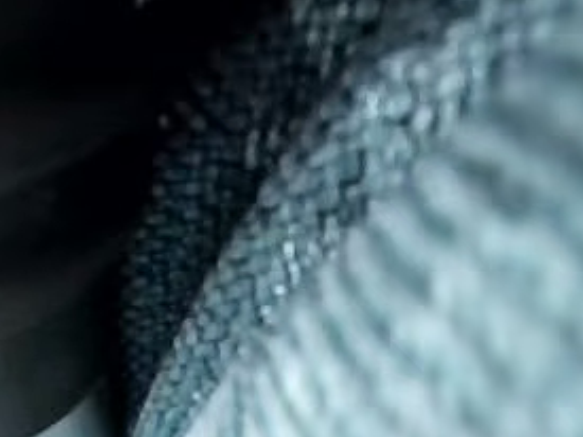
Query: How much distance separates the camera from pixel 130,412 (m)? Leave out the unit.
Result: 0.075
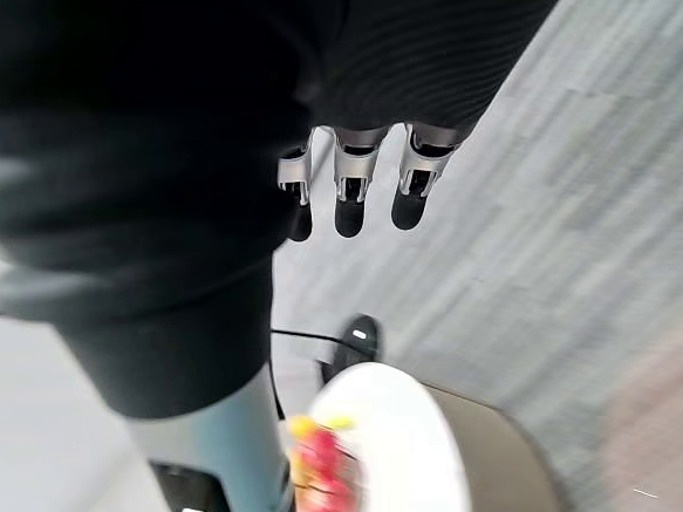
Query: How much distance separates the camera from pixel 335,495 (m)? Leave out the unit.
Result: 0.613
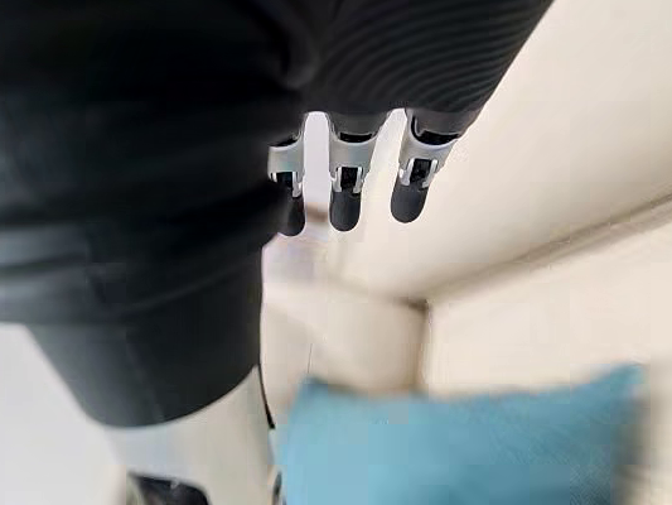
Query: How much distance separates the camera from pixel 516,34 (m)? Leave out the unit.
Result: 0.072
